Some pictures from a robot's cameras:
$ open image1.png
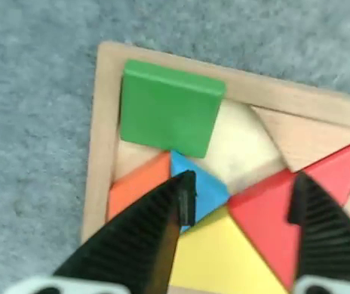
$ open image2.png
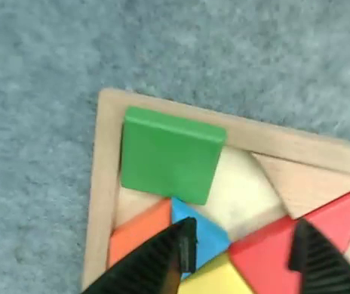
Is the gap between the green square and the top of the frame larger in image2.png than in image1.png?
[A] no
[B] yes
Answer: [B] yes
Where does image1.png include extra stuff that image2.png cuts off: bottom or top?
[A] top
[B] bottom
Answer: [B] bottom
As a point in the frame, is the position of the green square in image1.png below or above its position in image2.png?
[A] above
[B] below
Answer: [A] above
